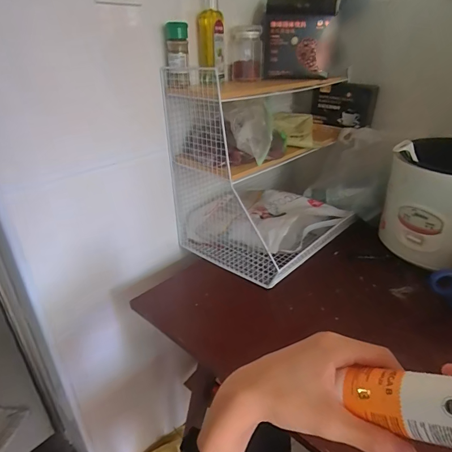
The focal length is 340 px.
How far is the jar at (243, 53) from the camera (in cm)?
73.0
